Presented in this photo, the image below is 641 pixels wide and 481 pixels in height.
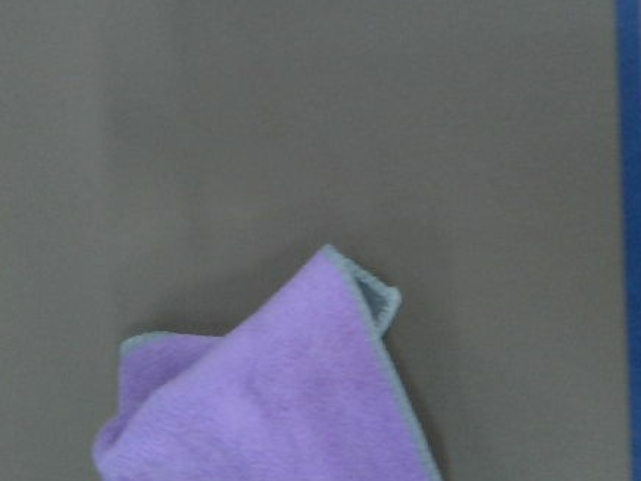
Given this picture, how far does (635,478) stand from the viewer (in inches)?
11.12

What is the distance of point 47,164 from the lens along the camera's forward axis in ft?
1.034

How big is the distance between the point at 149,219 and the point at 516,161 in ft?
0.535

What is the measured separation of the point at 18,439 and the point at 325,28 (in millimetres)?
241

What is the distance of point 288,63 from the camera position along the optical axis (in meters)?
0.290

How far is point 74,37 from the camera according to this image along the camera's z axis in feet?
1.005

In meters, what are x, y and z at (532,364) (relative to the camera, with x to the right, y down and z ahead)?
(0.088, 0.051, 0.285)

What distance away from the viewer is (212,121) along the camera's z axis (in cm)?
29.9

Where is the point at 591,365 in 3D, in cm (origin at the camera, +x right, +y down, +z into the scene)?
(11.0, 5.1, 28.1)

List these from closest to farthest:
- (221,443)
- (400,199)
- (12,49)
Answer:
(221,443), (400,199), (12,49)

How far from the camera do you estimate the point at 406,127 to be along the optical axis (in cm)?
28.4

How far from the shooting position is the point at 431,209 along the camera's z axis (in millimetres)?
285

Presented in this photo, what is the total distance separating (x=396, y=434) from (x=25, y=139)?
0.213 meters

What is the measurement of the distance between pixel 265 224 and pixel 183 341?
6.1 centimetres

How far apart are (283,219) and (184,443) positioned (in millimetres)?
99

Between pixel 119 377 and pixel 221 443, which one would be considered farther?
pixel 119 377

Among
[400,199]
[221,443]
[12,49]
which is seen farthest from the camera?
[12,49]

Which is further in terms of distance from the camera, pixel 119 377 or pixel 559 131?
pixel 119 377

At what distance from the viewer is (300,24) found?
28.7 centimetres

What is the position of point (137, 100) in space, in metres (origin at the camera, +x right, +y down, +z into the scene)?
(-0.083, -0.063, 0.304)

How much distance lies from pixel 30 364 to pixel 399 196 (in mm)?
192

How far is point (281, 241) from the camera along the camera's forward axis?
0.980ft

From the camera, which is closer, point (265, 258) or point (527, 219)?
point (527, 219)
